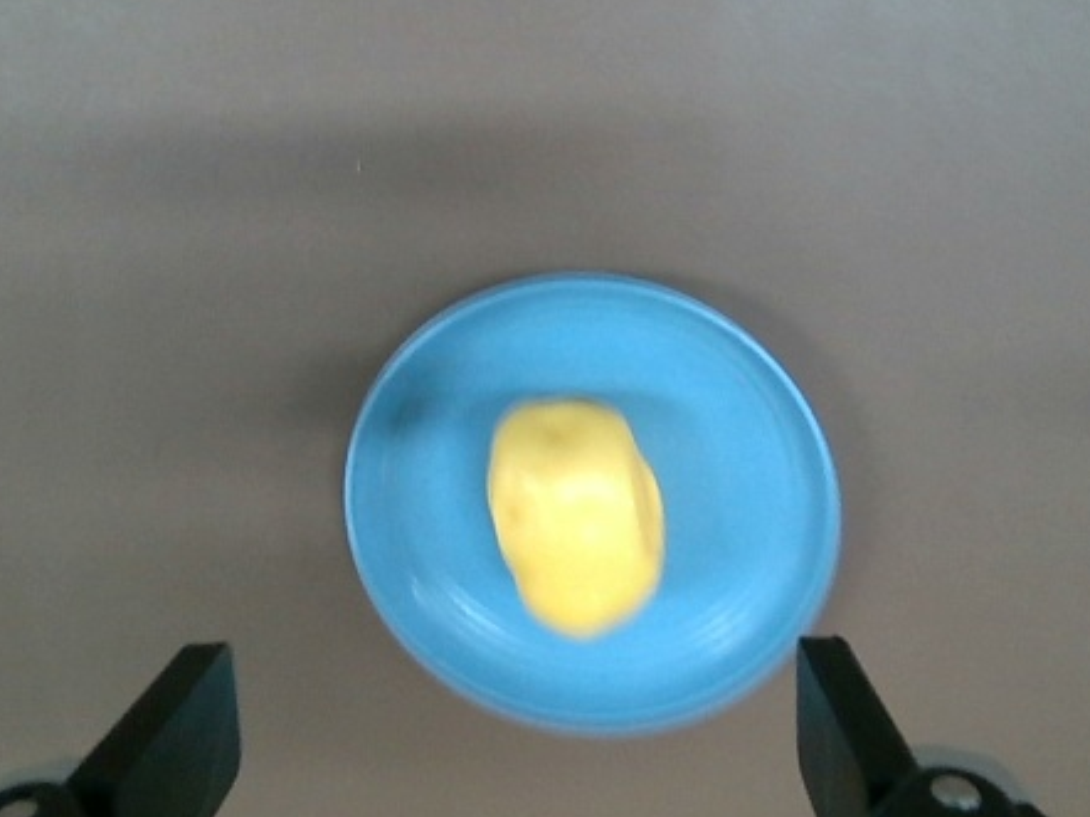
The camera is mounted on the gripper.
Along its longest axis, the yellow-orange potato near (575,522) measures 0.089 m.
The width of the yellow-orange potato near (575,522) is 0.063 m.
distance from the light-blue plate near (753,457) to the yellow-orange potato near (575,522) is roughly 0.078 m
